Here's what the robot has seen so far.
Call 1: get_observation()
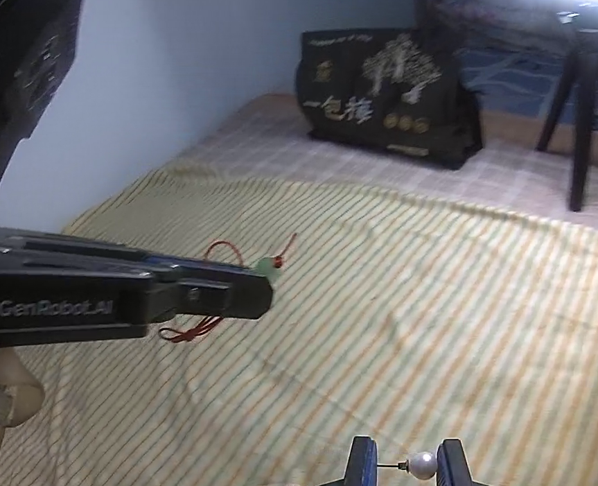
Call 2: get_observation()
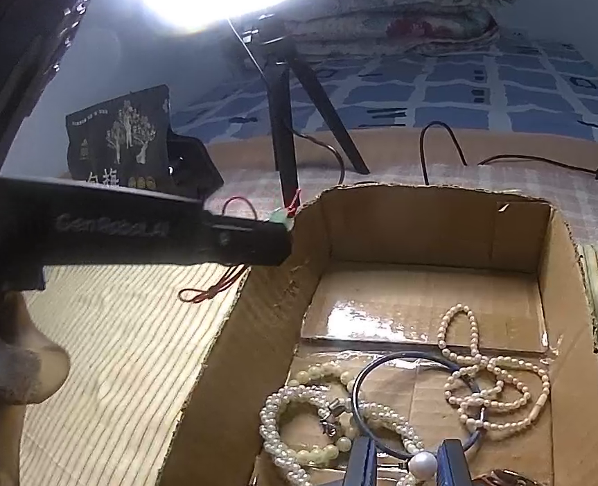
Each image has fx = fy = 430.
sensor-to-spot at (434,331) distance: 25 cm
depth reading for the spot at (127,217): 10 cm
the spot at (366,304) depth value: 28 cm
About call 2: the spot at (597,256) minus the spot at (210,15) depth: -9 cm
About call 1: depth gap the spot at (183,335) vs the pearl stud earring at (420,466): 20 cm
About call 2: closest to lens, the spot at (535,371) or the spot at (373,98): the spot at (535,371)
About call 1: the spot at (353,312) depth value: 29 cm
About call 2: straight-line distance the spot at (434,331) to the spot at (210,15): 34 cm
